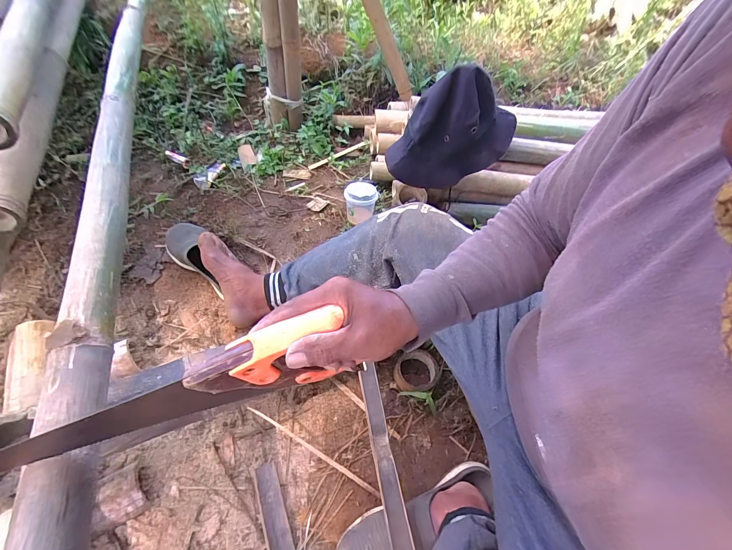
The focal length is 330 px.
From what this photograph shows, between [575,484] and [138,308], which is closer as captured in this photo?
[575,484]

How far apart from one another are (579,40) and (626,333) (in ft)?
6.14

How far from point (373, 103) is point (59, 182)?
3.482 ft

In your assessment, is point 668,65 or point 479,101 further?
point 479,101

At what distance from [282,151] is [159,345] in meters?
0.72

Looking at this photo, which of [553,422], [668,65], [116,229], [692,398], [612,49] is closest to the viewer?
[692,398]

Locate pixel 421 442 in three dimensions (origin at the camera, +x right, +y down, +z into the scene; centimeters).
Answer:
(10.1, 30.2, 58.7)

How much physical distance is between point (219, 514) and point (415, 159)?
728 millimetres

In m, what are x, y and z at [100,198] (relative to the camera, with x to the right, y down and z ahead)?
(-0.402, -0.115, 0.494)

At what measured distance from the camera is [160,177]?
103.6 centimetres

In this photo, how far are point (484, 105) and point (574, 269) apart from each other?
537 mm

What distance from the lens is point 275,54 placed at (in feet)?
3.36

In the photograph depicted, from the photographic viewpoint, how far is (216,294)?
75.1cm

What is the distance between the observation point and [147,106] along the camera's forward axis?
1.16m

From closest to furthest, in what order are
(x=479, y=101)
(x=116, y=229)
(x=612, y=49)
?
(x=116, y=229) → (x=479, y=101) → (x=612, y=49)

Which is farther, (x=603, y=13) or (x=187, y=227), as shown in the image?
(x=603, y=13)

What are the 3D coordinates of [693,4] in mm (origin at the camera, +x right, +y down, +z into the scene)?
(1601, -1321, 1591)

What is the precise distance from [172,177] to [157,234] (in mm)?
279

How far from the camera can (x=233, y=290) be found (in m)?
0.67

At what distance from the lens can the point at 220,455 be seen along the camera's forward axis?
55.0cm

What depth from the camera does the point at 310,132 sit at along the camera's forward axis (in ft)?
3.56

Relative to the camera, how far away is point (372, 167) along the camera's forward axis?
1013 mm

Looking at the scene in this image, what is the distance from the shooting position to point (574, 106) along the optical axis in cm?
132.4
